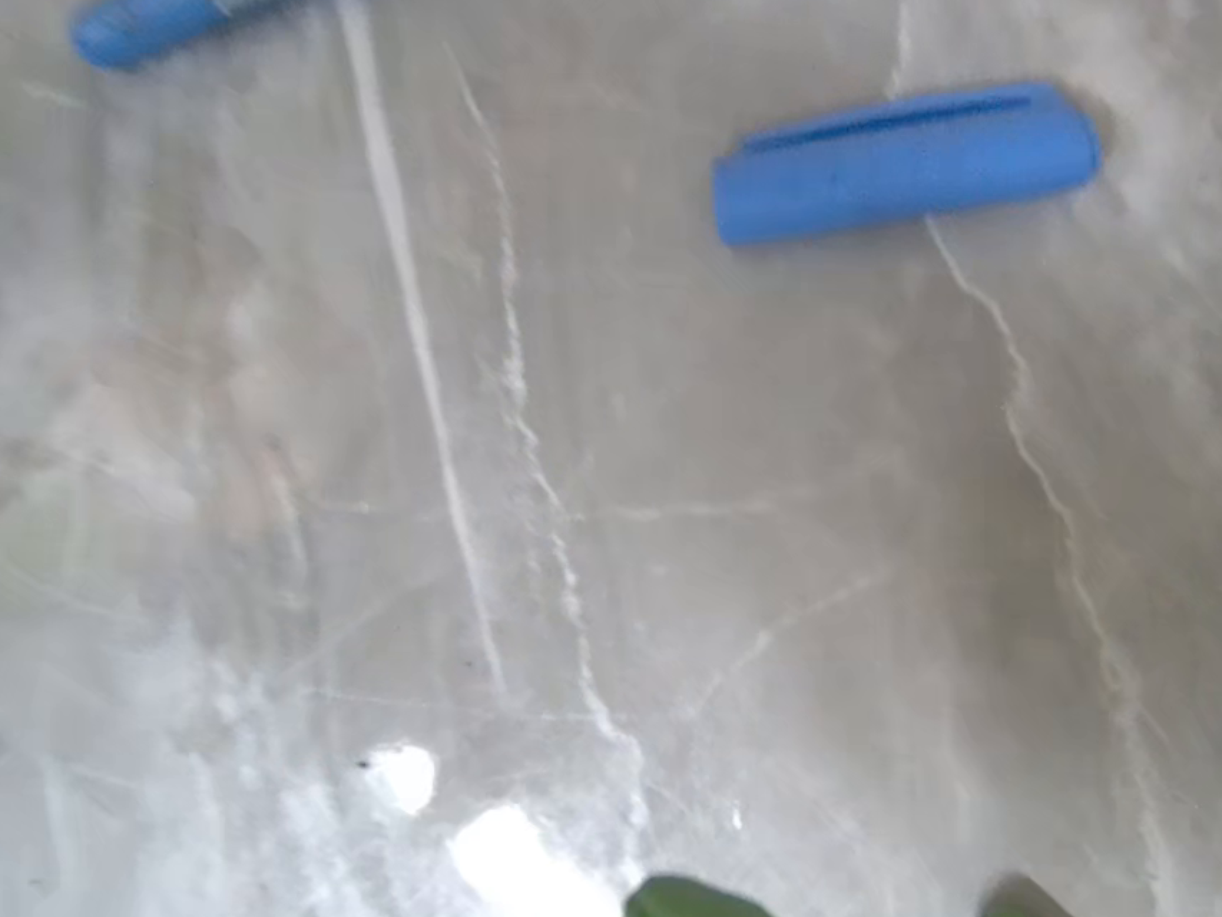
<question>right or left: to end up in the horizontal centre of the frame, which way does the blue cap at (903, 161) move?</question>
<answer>Left</answer>
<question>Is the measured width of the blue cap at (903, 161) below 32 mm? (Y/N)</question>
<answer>Y</answer>
